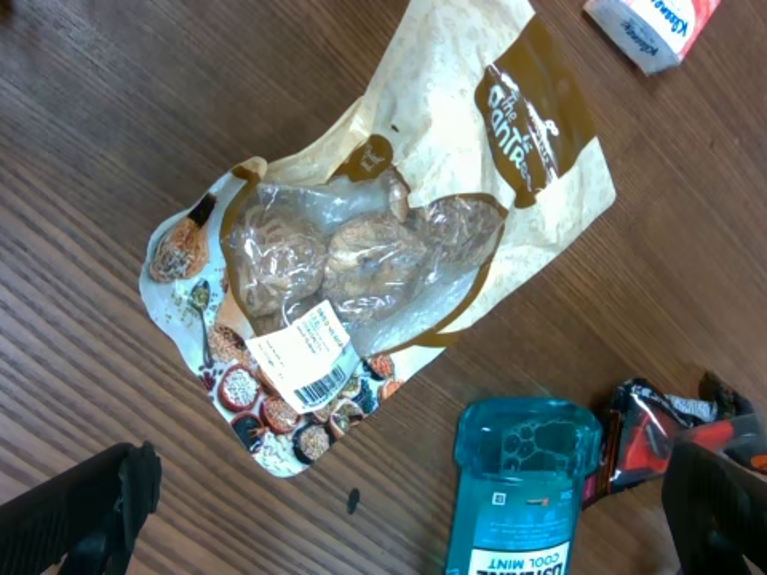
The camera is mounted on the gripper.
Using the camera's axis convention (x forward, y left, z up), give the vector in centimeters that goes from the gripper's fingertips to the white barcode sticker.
(12.1, 4.2, 0.7)
